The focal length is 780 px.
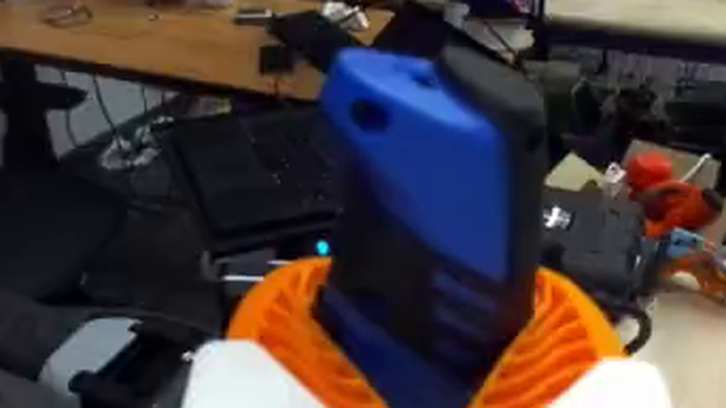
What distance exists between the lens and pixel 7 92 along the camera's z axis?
1886mm

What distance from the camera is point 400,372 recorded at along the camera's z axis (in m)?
0.162

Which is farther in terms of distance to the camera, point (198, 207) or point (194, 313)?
point (194, 313)

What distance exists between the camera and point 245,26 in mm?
1892

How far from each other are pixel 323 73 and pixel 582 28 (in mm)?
865

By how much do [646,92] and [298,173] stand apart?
2294mm

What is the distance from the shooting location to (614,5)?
2.215m

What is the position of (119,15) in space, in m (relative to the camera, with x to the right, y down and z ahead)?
(-0.587, -0.456, 1.940)

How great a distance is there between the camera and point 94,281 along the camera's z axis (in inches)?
92.16

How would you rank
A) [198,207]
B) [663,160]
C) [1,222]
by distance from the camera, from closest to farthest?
[198,207] < [663,160] < [1,222]

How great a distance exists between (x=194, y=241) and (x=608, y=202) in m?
1.854

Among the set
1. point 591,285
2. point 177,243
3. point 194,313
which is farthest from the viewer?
point 177,243

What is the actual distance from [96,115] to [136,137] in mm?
181

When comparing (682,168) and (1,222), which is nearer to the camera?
(682,168)

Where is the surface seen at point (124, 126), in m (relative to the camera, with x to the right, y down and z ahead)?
(-0.901, -0.293, 3.014)

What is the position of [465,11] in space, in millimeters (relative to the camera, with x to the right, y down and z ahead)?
(210, -390, 1580)

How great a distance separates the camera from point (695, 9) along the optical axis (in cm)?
218.2

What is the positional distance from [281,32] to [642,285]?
1.209 m

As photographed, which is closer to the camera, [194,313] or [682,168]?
[682,168]

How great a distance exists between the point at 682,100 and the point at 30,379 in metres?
2.831

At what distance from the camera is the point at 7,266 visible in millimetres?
1584

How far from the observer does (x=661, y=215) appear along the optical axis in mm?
1149

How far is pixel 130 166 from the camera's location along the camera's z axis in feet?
9.648
